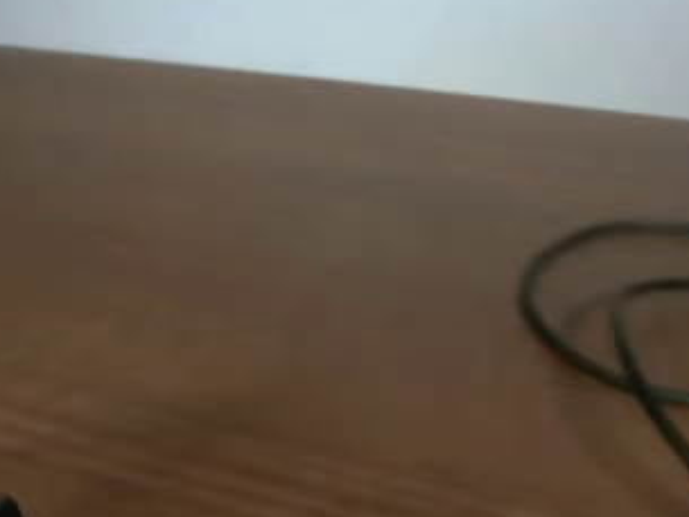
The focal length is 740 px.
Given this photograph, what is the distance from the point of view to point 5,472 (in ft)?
0.949

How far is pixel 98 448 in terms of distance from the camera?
29.9 centimetres

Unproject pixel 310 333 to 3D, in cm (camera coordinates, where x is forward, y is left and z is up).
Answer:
(35.5, 1.6, -3.6)

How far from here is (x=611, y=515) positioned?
10.32 inches

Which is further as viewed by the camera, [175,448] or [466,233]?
[466,233]

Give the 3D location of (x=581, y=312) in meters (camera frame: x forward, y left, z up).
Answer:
(0.361, -0.119, -0.027)

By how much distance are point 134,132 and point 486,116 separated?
263 millimetres

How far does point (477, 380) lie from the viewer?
1.063 feet

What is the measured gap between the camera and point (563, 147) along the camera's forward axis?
20.28 inches

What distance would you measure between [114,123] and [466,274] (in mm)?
312

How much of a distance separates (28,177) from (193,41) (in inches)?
8.58

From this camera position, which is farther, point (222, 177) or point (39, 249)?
point (222, 177)

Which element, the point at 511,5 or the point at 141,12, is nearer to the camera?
the point at 511,5

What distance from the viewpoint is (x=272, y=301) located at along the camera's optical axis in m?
0.376

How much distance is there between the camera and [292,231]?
1.410 ft

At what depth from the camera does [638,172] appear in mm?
484

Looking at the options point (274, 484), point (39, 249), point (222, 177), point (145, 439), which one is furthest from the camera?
point (222, 177)

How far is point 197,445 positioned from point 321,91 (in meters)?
0.379

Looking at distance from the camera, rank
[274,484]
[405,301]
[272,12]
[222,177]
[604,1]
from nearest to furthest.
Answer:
[274,484], [405,301], [222,177], [604,1], [272,12]

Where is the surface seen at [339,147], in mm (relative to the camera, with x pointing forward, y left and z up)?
(520, 2, 77)

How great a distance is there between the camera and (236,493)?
0.277m

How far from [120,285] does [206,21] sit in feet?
1.057

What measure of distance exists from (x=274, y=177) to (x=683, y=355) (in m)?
0.274
